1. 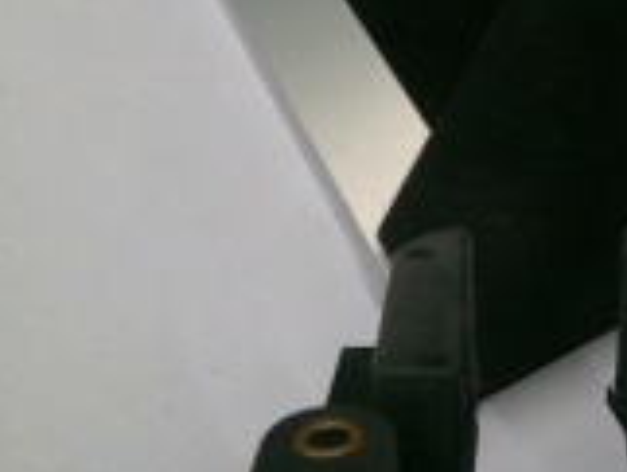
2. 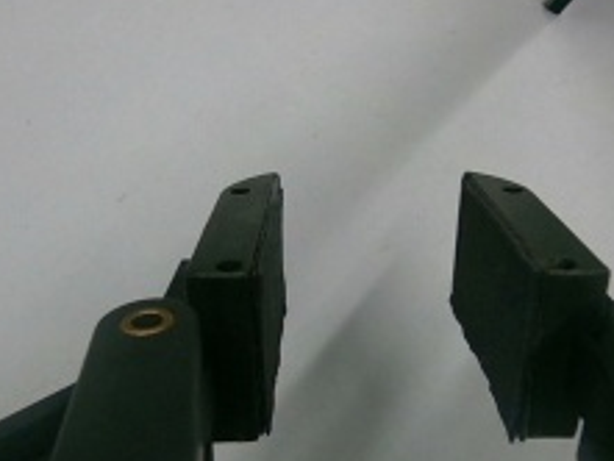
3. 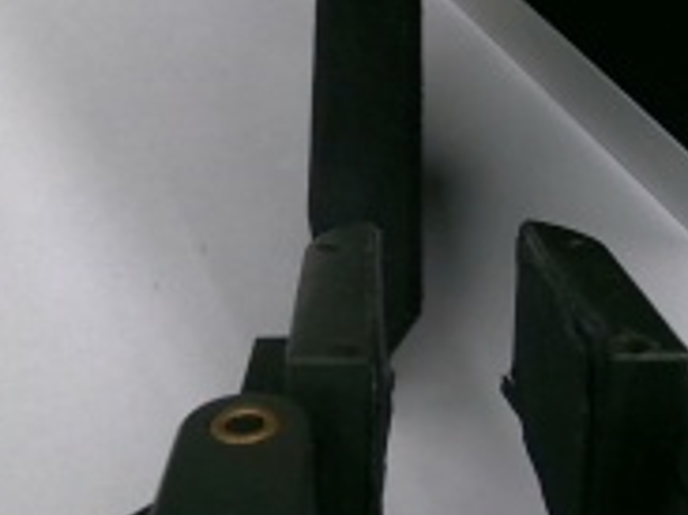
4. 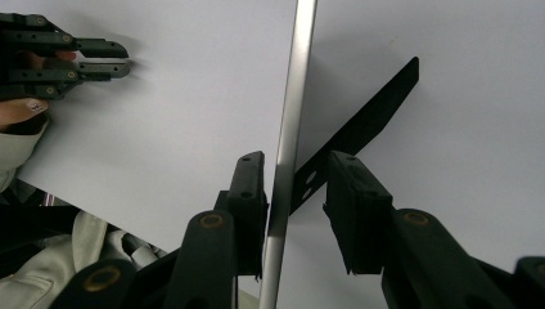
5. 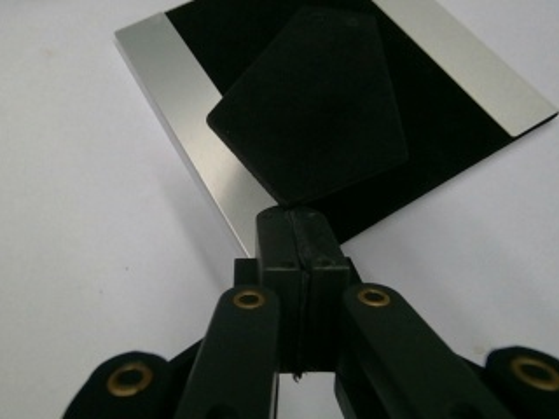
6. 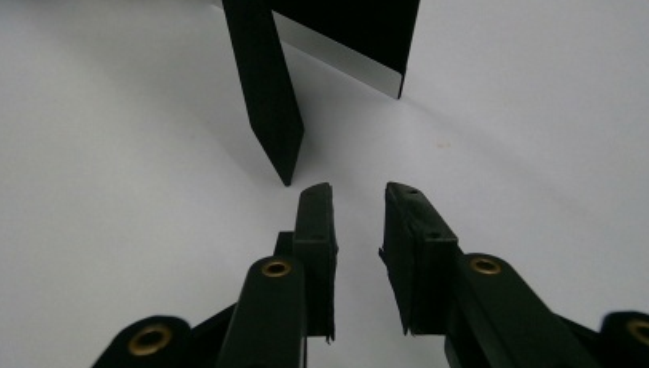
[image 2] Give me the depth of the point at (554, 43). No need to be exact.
About 7 in.

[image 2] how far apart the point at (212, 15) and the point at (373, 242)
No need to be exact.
About 3 in.

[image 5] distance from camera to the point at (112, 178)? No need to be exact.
About 7 in.

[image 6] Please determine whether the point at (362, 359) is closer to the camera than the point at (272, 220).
Yes.

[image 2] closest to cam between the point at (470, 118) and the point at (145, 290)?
The point at (145, 290).

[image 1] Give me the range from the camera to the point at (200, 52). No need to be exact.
About 10 in.

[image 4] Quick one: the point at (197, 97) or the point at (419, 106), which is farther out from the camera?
The point at (197, 97).

